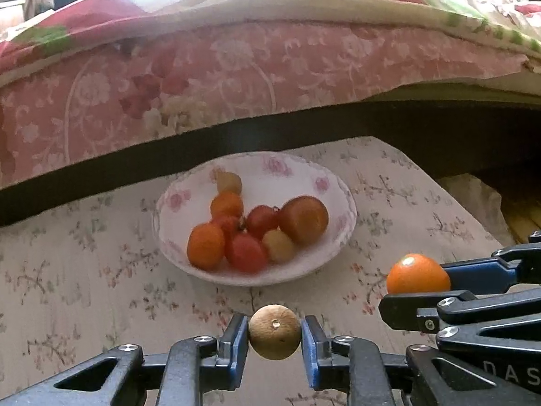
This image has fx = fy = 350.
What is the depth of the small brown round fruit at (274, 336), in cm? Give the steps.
Actual size: about 2.5 cm
Opposite edges: (274, 304), (274, 360)
Size in the image = 360 - 304 = 56 px
Distance from the camera = focal length * actual size / size in the image = 350 * 2.5 / 56 = 15.6 cm
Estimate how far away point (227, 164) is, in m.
0.369
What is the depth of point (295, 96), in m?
0.395
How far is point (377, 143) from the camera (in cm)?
45.2
